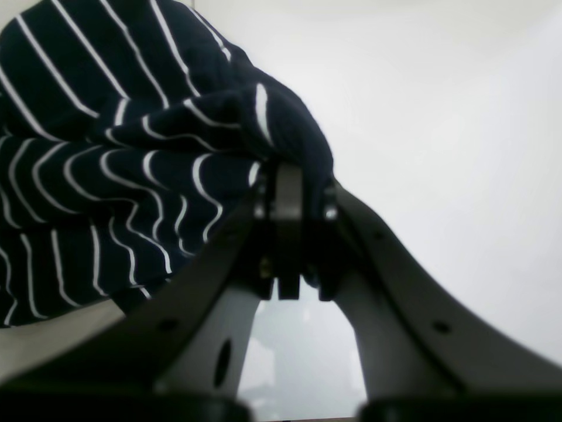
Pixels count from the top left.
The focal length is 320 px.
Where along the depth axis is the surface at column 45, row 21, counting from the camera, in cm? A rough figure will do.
22 cm.
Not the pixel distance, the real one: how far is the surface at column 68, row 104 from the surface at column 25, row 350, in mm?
219 mm.
